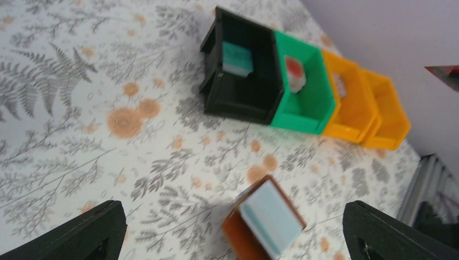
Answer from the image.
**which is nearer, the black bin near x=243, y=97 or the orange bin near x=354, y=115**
Pretty sure it's the black bin.

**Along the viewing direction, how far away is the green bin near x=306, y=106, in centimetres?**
That's 48.4 cm.

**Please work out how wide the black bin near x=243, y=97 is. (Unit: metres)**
It measures about 0.134 m.

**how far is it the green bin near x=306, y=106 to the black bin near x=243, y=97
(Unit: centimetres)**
It comes to 14.1 cm.

